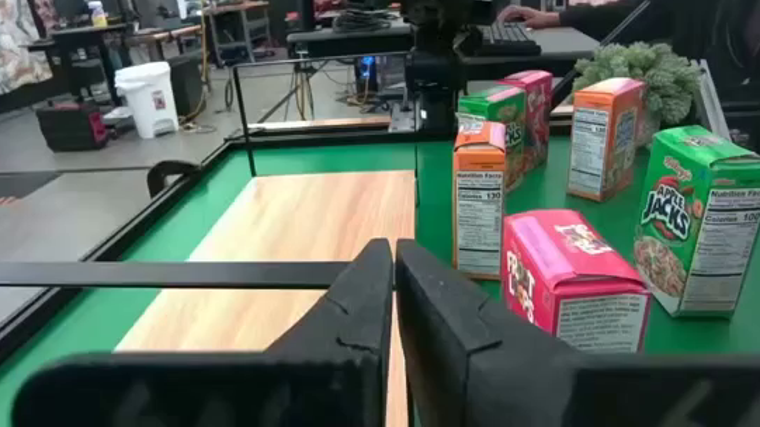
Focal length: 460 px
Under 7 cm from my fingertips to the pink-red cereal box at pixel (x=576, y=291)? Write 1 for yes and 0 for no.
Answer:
0
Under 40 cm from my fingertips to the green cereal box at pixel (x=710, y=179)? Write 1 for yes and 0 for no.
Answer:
1
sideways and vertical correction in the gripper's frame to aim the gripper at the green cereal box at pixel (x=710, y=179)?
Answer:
right by 21.4 cm, down by 4.1 cm
